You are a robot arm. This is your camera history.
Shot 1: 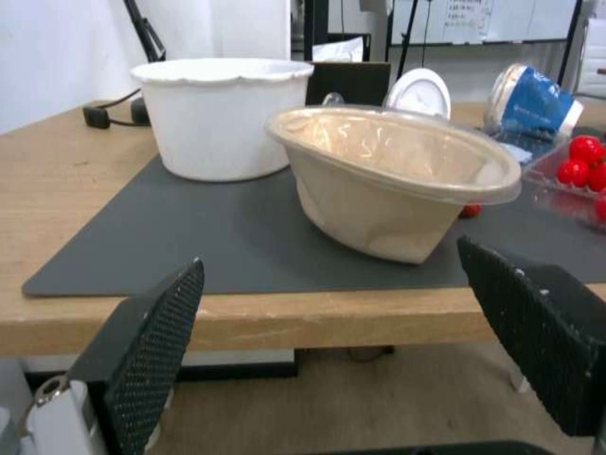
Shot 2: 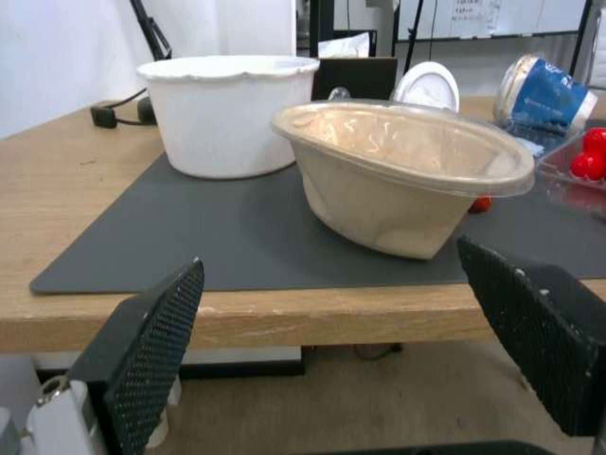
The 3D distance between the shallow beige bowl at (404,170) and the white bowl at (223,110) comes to 8.4 inches.
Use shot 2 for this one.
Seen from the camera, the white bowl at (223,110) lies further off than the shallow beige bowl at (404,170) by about 5.7 inches.
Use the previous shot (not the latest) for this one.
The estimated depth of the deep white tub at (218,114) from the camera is 12.7 inches.
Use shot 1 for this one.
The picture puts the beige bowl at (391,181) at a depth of 7.2 inches.
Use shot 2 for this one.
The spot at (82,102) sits 31.0 inches from the camera.
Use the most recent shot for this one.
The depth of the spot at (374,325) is 7.9 inches.
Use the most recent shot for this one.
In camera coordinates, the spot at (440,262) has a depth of 9.2 inches.
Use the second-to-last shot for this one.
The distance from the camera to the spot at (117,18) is 28.1 inches.
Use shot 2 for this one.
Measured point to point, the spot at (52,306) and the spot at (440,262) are 11.0 inches apart.
